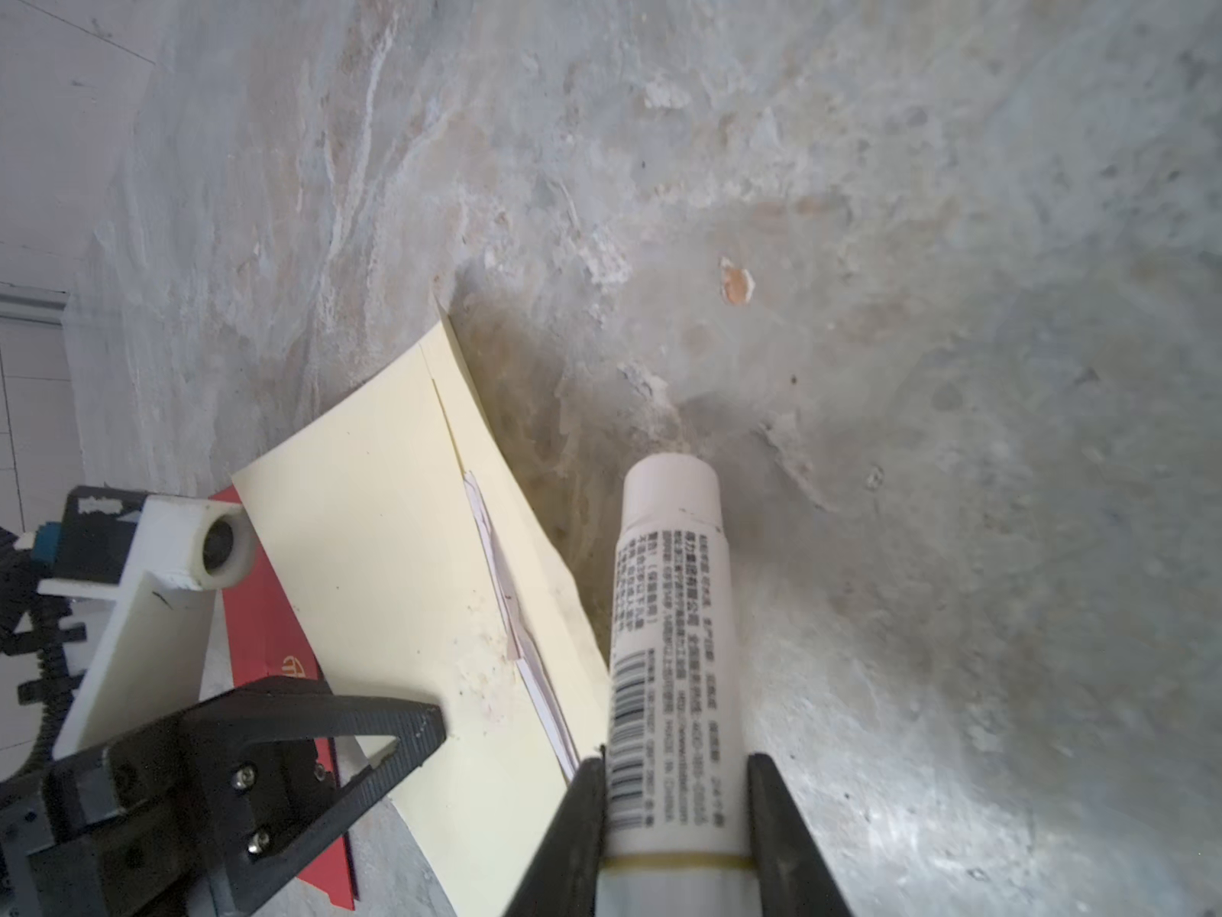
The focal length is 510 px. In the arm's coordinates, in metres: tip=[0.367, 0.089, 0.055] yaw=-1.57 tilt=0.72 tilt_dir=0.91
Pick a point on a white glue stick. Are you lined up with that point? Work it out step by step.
White glue stick: pixel (672, 620)
Spot straight below the gripper: (755, 697)
Offset right in the picture: about 0.002 m
Offset up in the picture: about 0.029 m
Picture right, in the arm's axes = (cos(yaw), sin(yaw)) = (cos(-1.57), sin(-1.57)) = (0.001, -1.000)
Picture up, in the arm's axes = (-sin(yaw), cos(yaw)) = (1.000, 0.001)
Move = offset right * picture right + offset up * picture up = 0.002 * (0.001, -1.000) + 0.029 * (1.000, 0.001) = (0.029, -0.002) m
Target = tip + move = (0.367, 0.089) + (0.029, -0.002) = (0.396, 0.087) m
Length of the move = sqrt(0.029^2 + (-0.002)^2) = 0.029 m
Lined up (within 0.02 m)? 0.029 >= 0.02, so no
